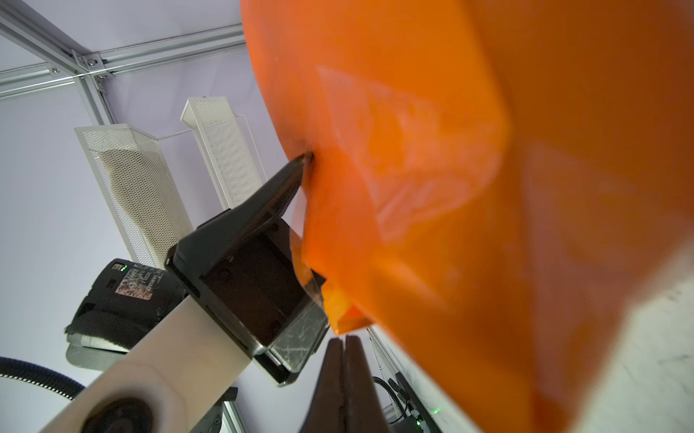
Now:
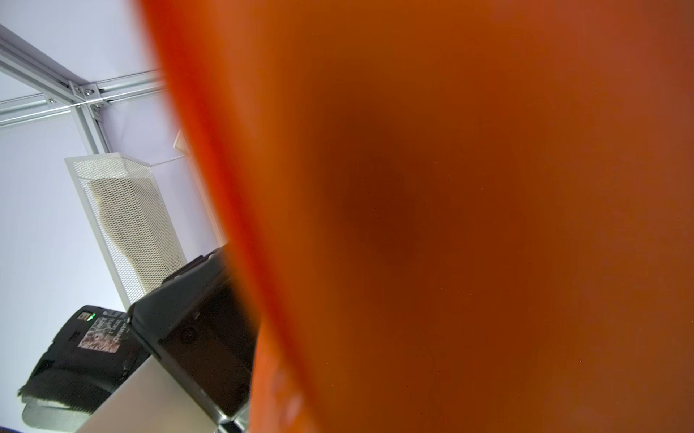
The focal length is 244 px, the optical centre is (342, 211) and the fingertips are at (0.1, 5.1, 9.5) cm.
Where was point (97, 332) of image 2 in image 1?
[131, 281]
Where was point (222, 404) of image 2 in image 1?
[258, 334]
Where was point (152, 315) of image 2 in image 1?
[193, 252]
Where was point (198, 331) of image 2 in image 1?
[233, 272]
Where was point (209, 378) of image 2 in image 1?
[245, 312]
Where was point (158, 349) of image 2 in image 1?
[198, 286]
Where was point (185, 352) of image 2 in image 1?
[223, 289]
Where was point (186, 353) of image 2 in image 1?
[224, 290]
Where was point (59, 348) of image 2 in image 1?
[98, 293]
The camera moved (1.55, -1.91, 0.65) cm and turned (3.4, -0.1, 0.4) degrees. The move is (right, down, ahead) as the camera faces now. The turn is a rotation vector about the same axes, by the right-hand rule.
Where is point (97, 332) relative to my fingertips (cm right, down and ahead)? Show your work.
Same point in image 1: (131, 281)
Lens distortion: small, but non-square pixels can throw off triangulation
Estimated depth ≈ 16.6 cm
Right of the camera ≈ -16.7 cm
Down from the camera ≈ 7.7 cm
Offset = (right, down, depth) - fingertips = (-16.7, 7.7, 16.6) - (0.1, 5.1, 9.5) = (-16.8, 2.6, 7.1) cm
Between the fingers? no
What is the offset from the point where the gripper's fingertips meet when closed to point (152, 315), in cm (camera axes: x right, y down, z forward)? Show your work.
Same point in image 1: (193, 252)
Lens distortion: small
With the camera's turn undone = (193, 252) rotated by (-3.4, 0.1, -0.4) degrees = (192, 268)
Parallax in y = 268 - 315 = -47 px
Pixels from centre = 268 - 211 = 57 px
Depth = (focal length · move down - pixels from centre · move ahead) / parallax = (244 · (-1.91) - 57 · 0.65) / (-47) = (-466.04 - 37.05) / (-47) = -503.09 / (-47) = 10.7 cm
Right of the camera ≈ -8.4 cm
Down from the camera ≈ 4.3 cm
Offset = (right, down, depth) - fingertips = (-8.4, 4.3, 10.7) - (0.1, 5.1, 9.5) = (-8.5, -0.8, 1.2) cm
Between the fingers? no
